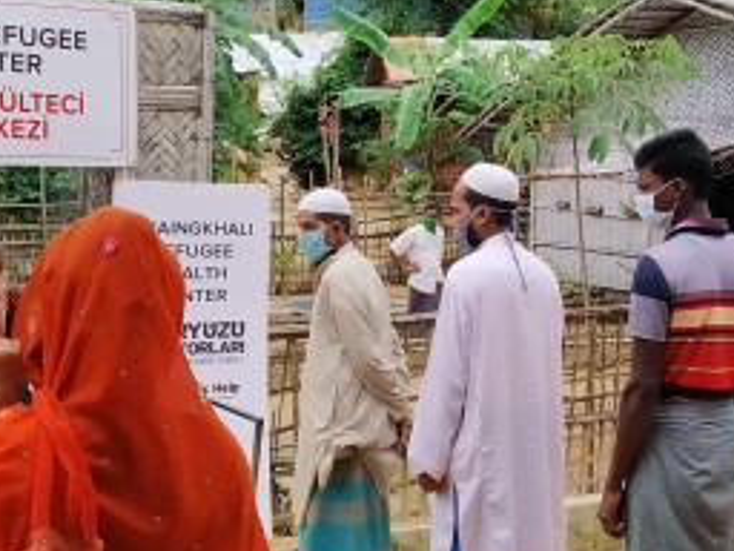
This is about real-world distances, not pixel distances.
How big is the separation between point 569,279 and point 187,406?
16.1m

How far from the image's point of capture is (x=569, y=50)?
1396 cm

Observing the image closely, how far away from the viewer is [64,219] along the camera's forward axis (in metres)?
8.62

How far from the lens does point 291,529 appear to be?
704 centimetres

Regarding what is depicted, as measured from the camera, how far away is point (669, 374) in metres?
3.53

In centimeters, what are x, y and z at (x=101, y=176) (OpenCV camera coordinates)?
(-106, -39, 546)

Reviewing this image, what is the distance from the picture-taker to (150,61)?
5.45 m

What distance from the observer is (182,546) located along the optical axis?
2119mm

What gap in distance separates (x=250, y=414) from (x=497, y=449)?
1.37 metres

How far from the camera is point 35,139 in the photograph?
5.14 metres

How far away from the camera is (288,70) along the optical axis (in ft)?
84.5

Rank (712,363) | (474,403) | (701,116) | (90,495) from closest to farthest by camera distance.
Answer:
1. (90,495)
2. (712,363)
3. (474,403)
4. (701,116)

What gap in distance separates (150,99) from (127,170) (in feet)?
1.00

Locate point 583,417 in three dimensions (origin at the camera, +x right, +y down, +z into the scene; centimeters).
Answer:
(124, 81, 774)

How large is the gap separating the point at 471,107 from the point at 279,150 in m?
5.79

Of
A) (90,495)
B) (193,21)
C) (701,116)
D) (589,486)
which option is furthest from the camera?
(701,116)

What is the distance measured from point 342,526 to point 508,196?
4.54 feet

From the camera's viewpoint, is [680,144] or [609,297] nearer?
[680,144]

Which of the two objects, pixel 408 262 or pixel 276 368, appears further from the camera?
pixel 408 262

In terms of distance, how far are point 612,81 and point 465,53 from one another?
3.20m

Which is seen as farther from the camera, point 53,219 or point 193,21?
point 53,219

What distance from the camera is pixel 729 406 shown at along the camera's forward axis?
3.59 m

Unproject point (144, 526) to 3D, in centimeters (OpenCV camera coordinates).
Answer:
(-34, 38, 206)
